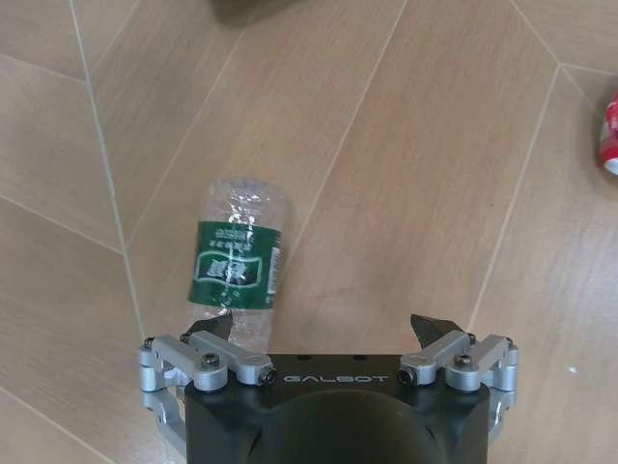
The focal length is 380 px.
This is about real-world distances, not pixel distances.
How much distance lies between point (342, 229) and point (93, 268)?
0.222m

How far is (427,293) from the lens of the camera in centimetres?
27.6

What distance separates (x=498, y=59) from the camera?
0.313 m

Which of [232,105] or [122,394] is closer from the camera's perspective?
[122,394]

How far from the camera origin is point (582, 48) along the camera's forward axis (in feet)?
0.993

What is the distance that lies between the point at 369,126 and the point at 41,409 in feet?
1.173

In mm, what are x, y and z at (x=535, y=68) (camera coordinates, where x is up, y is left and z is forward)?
(136, -188, 306)

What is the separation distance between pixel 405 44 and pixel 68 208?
34.5 cm

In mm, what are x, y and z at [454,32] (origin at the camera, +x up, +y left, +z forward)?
(177, -131, 327)

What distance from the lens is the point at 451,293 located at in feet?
0.894

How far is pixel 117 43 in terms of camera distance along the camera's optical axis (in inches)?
15.72

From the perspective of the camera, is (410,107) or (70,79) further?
(70,79)

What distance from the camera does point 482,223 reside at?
0.924 feet

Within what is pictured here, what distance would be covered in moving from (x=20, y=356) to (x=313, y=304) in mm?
257

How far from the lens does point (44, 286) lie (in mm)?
336

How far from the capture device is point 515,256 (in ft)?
0.891

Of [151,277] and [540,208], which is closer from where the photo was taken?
[540,208]

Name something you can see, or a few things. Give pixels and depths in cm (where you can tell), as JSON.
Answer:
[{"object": "wood floor", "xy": [416, 175], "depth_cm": 30.1}, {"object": "clear bottle", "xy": [237, 255]}]
